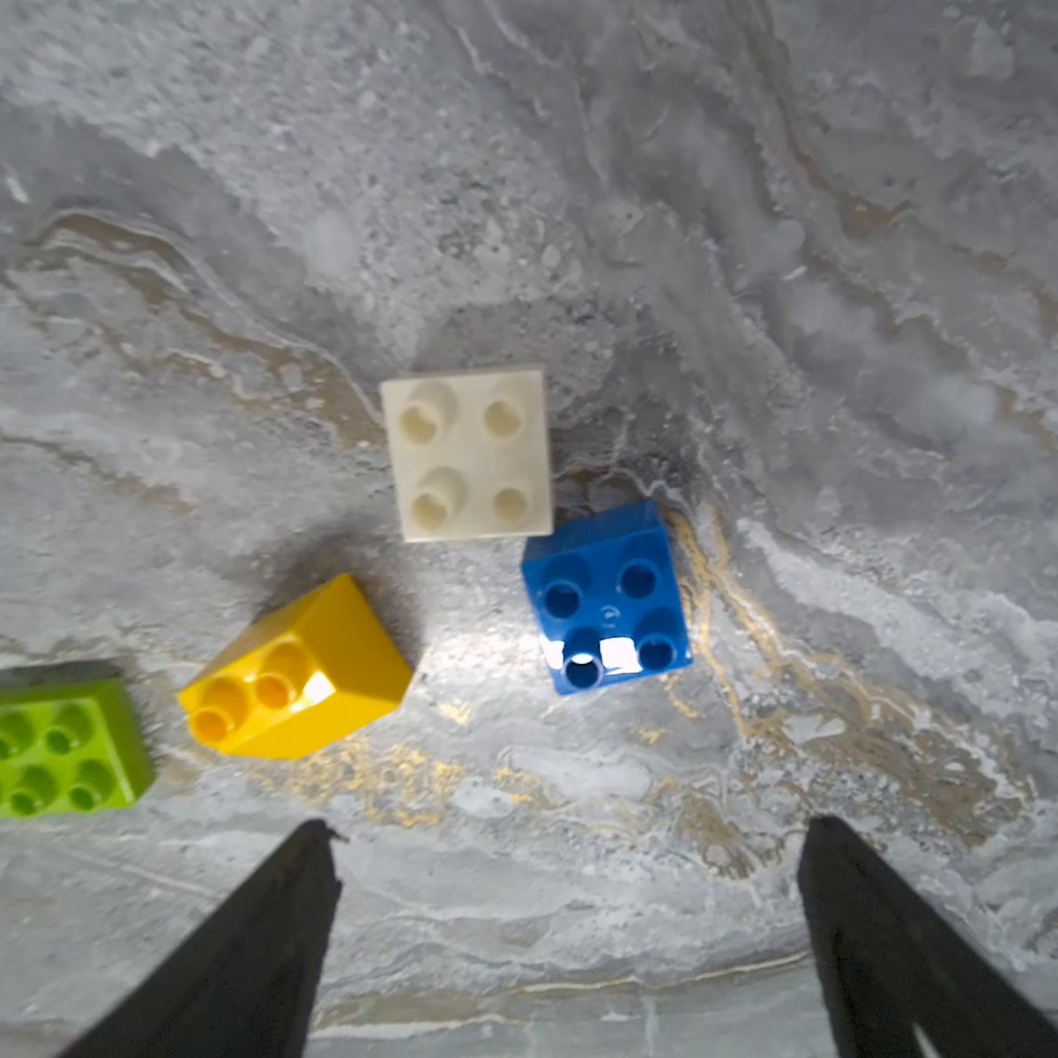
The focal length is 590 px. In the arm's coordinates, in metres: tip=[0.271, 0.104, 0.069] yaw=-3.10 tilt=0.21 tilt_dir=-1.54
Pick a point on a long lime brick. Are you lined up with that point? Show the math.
Long lime brick: pixel (8, 742)
Where the gripper would land: (580, 663)
Offset right in the picture ≈ -0.148 m
Offset up in the picture ≈ -0.020 m
Picture right, in the arm's axes = (cos(yaw), sin(yaw)) = (cos(-3.10), sin(-3.10)) = (-0.999, -0.042)
Picture up, in the arm's axes = (-sin(yaw), cos(yaw)) = (0.042, -0.999)
Move = offset right × picture right + offset up × picture up = -0.148 × (-0.999, -0.042) + (-0.020) × (0.042, -0.999) = (0.147, 0.026) m
Target = tip + move = (0.271, 0.104) + (0.147, 0.026) = (0.418, 0.130) m
Distance to move = √(0.147² + 0.026²) = 0.149 m
Lined up (within 0.02 m)? 0.149 ≥ 0.02, so no
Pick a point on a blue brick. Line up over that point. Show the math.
Blue brick: pixel (607, 597)
Where the gripper would land: (580, 663)
Offset right in the picture ≈ 0.006 m
Offset up in the picture ≈ 0.026 m
Picture right, in the arm's axes = (cos(yaw), sin(yaw)) = (cos(-3.10), sin(-3.10)) = (-0.999, -0.042)
Picture up, in the arm's axes = (-sin(yaw), cos(yaw)) = (0.042, -0.999)
Move = offset right × picture right + offset up × picture up = 0.006 × (-0.999, -0.042) + 0.026 × (0.042, -0.999) = (-0.005, -0.026) m
Target = tip + move = (0.271, 0.104) + (-0.005, -0.026) = (0.266, 0.078) m
Distance to move = √((-0.005)² + (-0.026)²) = 0.026 m
Lined up to begin with (within 0.02 m)? 0.026 ≥ 0.02, so no
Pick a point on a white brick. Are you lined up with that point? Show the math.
White brick: pixel (467, 454)
Where the gripper would land: (580, 663)
Offset right in the picture ≈ -0.023 m
Offset up in the picture ≈ 0.054 m
Picture right, in the arm's axes = (cos(yaw), sin(yaw)) = (cos(-3.10), sin(-3.10)) = (-0.999, -0.042)
Picture up, in the arm's axes = (-sin(yaw), cos(yaw)) = (0.042, -0.999)
Move = offset right × picture right + offset up × picture up = -0.023 × (-0.999, -0.042) + 0.054 × (0.042, -0.999) = (0.025, -0.053) m
Target = tip + move = (0.271, 0.104) + (0.025, -0.053) = (0.296, 0.051) m
Distance to move = √(0.025² + (-0.053)²) = 0.059 m
Lined up (within 0.02 m)? 0.059 ≥ 0.02, so no
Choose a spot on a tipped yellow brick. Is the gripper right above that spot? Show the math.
Tipped yellow brick: pixel (296, 677)
Where the gripper would land: (580, 663)
Offset right in the picture ≈ -0.059 m
Offset up in the picture ≈ 0.011 m, ignoring height (the point only appears below the landing spot because of the viewpoint)
Picture right, in the arm's axes = (cos(yaw), sin(yaw)) = (cos(-3.10), sin(-3.10)) = (-0.999, -0.042)
Picture up, in the arm's axes = (-sin(yaw), cos(yaw)) = (0.042, -0.999)
Move = offset right × picture right + offset up × picture up = -0.059 × (-0.999, -0.042) + 0.011 × (0.042, -0.999) = (0.059, -0.009) m
Target = tip + move = (0.271, 0.104) + (0.059, -0.009) = (0.330, 0.095) m
Distance to move = √(0.059² + (-0.009)²) = 0.060 m
Lined up (within 0.02 m)? 0.060 ≥ 0.02, so no
